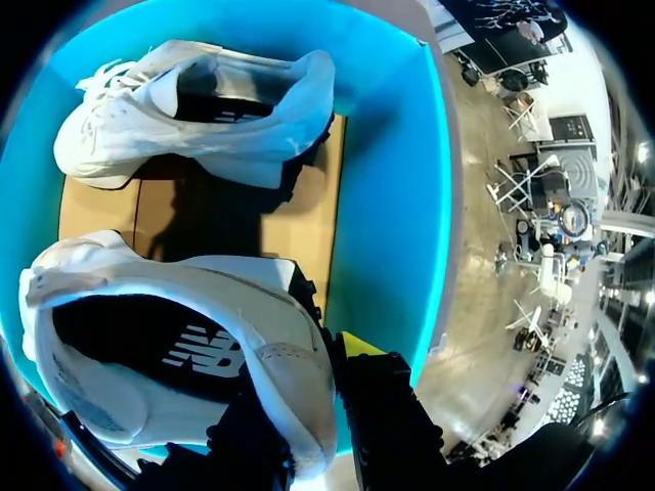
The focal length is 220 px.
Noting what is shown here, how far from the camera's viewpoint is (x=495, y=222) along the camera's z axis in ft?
5.563

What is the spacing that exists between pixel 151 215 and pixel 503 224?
8.745ft

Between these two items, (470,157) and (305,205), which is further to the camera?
(470,157)

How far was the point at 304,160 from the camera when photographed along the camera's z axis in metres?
0.207

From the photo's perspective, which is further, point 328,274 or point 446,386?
point 446,386

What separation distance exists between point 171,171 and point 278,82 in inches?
5.15

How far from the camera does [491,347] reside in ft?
6.608

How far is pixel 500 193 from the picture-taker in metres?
1.645

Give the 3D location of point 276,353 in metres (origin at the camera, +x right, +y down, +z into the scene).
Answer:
(-0.017, 0.035, 0.066)

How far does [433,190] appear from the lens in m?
0.106

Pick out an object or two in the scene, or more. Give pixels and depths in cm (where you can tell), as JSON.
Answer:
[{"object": "box", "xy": [394, 204], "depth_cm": 13.9}, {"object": "held sneaker", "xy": [174, 348]}]

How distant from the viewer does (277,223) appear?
8.05 inches

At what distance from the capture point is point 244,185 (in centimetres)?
18.9

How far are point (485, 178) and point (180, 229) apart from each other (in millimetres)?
2287

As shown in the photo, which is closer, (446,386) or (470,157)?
(470,157)

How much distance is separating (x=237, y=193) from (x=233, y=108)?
8.1 centimetres

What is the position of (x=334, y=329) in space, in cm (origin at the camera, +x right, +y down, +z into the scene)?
(0.8, 8.0, 20.7)

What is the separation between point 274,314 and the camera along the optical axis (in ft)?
0.270
